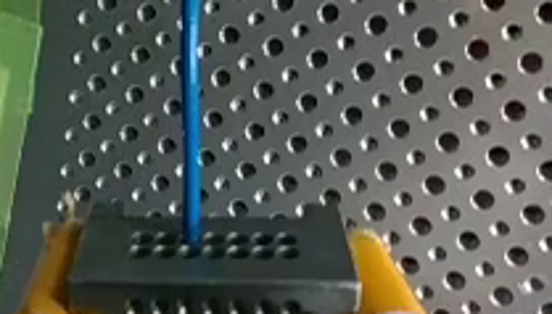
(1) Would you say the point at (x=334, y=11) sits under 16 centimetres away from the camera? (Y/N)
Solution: N
